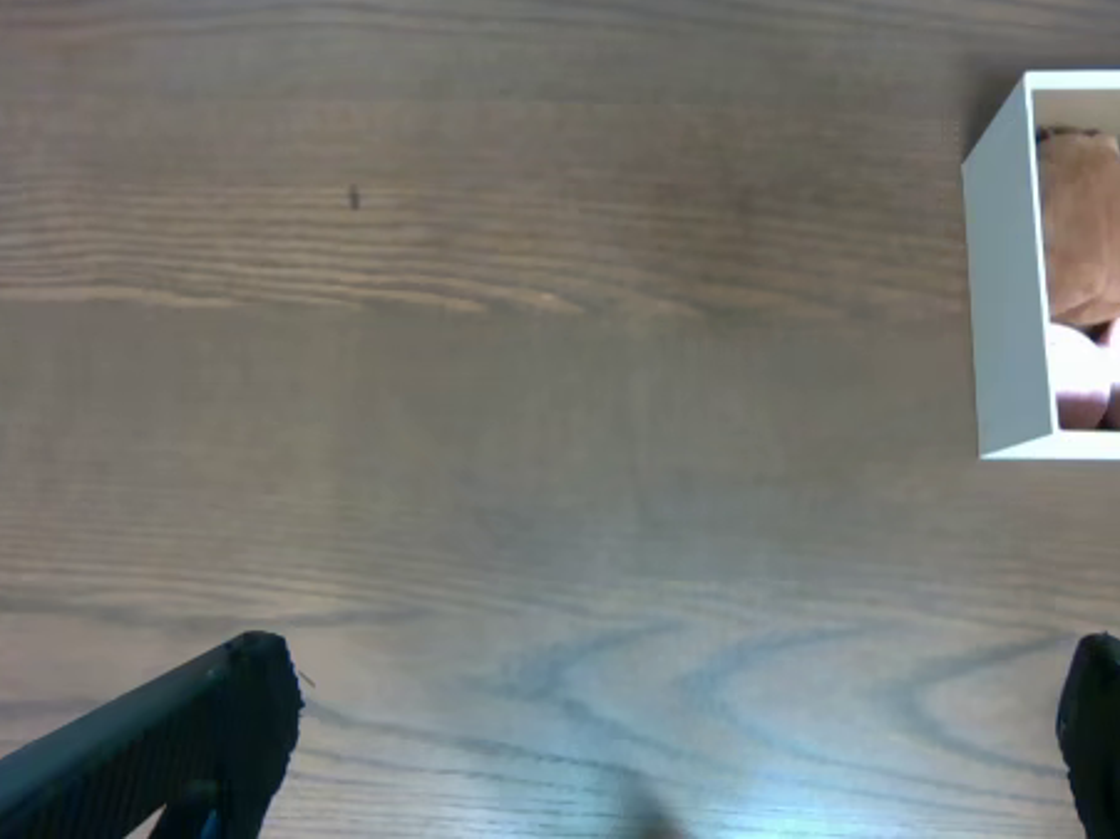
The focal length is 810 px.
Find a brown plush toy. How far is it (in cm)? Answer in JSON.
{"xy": [1101, 246], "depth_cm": 41.1}
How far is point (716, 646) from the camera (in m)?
0.457
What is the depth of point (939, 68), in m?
0.518
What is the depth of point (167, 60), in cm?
54.0
